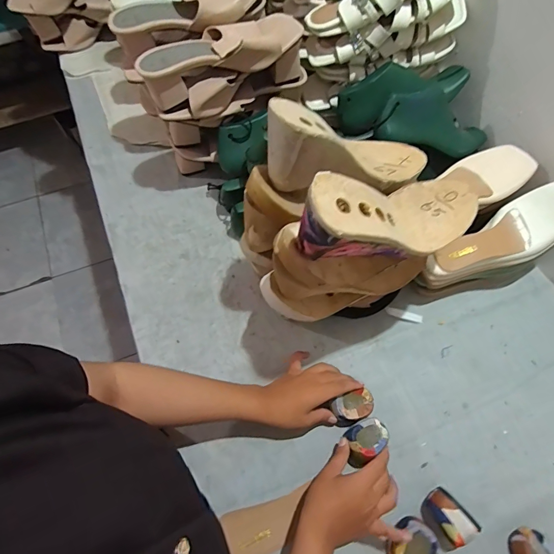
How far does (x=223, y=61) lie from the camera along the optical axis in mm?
528

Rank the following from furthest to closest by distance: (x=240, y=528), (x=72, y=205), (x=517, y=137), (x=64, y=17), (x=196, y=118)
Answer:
(x=72, y=205) > (x=64, y=17) > (x=517, y=137) > (x=196, y=118) > (x=240, y=528)

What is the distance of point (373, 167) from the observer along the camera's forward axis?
470 millimetres

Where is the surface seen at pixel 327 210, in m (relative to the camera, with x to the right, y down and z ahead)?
(0.042, -0.056, 0.317)

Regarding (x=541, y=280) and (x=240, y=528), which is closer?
(x=240, y=528)

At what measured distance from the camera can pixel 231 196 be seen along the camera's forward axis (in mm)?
638

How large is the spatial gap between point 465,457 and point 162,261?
554 millimetres

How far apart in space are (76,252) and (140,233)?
971mm

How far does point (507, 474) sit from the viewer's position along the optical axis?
0.528 m

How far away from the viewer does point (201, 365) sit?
23.01 inches

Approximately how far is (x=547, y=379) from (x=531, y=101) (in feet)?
1.414

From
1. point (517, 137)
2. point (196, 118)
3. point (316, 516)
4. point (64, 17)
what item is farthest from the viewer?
point (64, 17)

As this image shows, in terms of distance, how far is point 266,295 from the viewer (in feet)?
1.682

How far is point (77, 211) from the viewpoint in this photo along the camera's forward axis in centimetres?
151.9

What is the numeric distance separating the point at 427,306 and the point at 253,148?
38.2 cm

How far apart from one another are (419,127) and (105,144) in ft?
1.909

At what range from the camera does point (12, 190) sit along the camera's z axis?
5.106ft

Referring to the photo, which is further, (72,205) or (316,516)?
(72,205)

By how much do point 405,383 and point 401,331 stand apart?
82mm

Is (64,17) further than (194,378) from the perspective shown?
Yes

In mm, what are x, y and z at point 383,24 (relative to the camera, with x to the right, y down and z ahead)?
(161, -382, 574)

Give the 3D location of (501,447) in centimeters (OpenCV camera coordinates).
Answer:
(32.3, 24.5, 54.5)

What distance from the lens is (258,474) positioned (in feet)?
1.729
